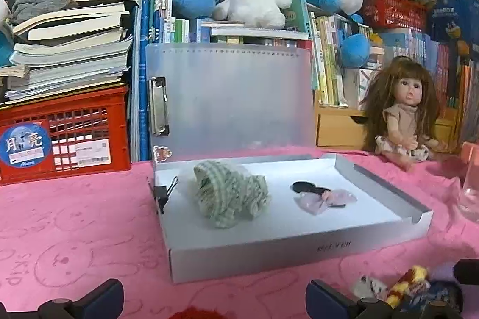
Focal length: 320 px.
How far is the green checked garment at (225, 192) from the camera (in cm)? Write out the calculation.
Real size ≈ 8.0 cm
Endpoints: (196, 198), (267, 184)
Apparent size = √((267 − 196)² + (198 − 184)²) = 72 px
Depth = focal length × real size / apparent size = 320 × 8.0 / 72 = 35.6 cm
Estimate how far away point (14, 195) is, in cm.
42.5
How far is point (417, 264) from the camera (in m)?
0.273
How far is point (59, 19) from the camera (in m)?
0.384
